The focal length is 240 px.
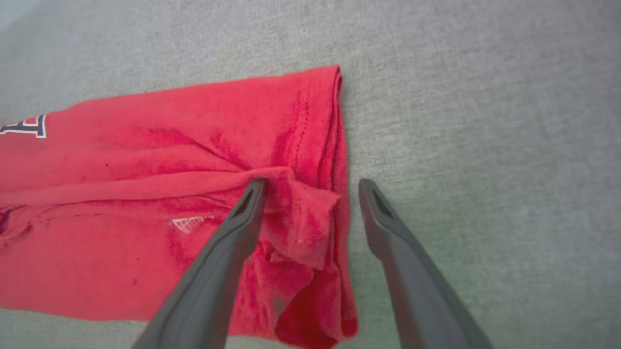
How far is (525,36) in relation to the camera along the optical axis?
10.4 cm

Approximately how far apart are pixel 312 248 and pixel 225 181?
0.053 metres

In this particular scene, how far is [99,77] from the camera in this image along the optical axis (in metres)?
0.180

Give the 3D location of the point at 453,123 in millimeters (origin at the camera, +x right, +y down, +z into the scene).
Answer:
(65, -22, 106)

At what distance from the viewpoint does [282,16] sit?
0.461 ft

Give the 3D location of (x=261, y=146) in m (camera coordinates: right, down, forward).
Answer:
(-0.024, -0.013, 0.118)

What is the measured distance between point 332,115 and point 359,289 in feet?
0.268

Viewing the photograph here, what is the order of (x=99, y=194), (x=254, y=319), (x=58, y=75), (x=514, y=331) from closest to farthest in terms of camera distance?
(x=514, y=331), (x=254, y=319), (x=99, y=194), (x=58, y=75)

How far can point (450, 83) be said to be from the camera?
0.356ft

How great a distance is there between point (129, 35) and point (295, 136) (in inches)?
7.05

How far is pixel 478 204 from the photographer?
0.324 feet

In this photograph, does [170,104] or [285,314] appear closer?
[285,314]

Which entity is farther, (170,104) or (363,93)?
(170,104)

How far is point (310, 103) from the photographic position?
115 mm

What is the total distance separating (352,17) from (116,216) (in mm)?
181

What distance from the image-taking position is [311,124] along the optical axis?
113 mm

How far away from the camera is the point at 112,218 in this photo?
0.143 metres

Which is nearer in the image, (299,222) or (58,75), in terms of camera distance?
(299,222)

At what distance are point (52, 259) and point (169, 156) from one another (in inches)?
4.88

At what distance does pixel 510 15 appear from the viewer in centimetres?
10.8

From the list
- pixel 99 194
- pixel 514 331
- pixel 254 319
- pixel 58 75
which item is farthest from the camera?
pixel 58 75

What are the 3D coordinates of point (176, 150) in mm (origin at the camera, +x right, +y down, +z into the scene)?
(-75, -12, 133)

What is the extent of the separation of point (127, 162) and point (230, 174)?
7.4 centimetres
